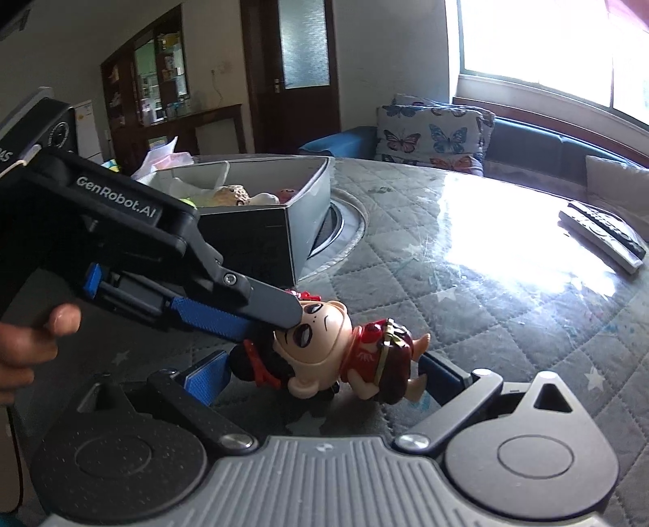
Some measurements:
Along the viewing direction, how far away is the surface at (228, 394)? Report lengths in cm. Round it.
17

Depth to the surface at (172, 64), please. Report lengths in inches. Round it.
96

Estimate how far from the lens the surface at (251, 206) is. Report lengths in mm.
220

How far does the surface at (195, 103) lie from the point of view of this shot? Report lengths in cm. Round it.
240

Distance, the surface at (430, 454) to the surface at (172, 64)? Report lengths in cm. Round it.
387

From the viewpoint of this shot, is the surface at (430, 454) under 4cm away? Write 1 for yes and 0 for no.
0

